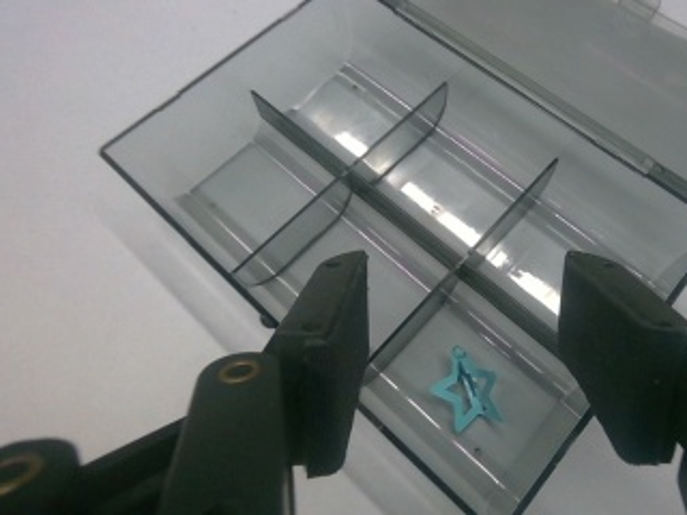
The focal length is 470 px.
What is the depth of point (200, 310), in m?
0.187
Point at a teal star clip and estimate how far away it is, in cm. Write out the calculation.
Location: (475, 378)
Endpoints: (450, 401), (495, 373)
Size in the image = √((495 − 450)² + (401 − 373)²) = 53 px
Physical size ≈ 2.0 cm
Distance from the camera = focal length × physical size ÷ size in the image = 470 × 2.0 ÷ 53 = 17.7 cm
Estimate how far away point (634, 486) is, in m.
0.162
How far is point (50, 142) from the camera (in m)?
0.218
